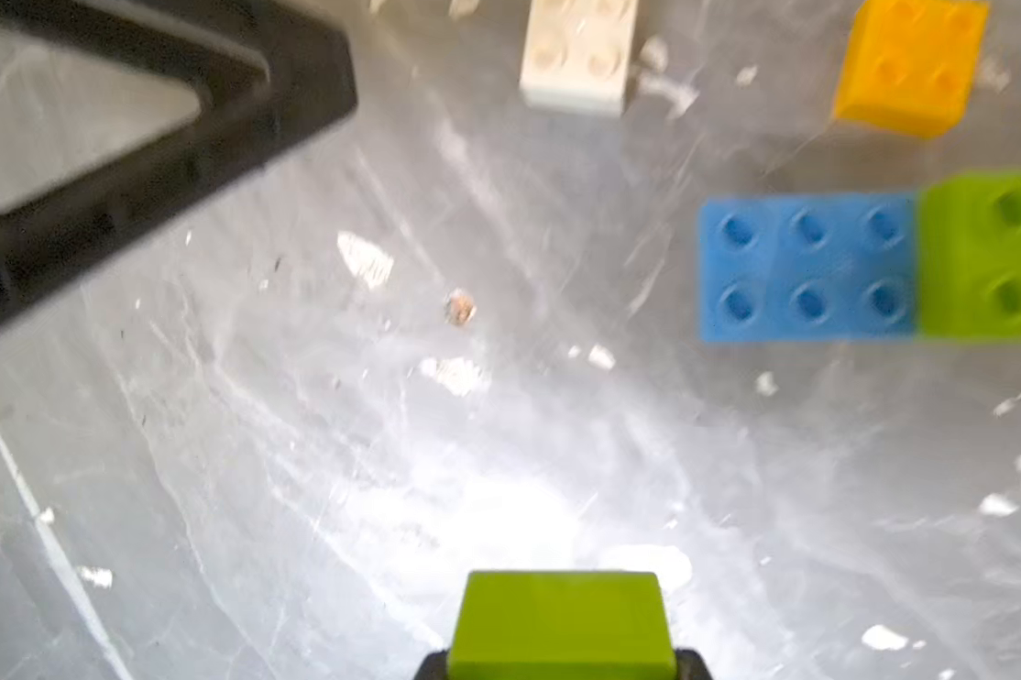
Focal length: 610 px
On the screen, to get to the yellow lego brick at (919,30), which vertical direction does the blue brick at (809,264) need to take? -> Up
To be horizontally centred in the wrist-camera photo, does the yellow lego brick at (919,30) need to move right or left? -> Left
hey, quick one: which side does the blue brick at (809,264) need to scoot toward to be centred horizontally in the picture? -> Left
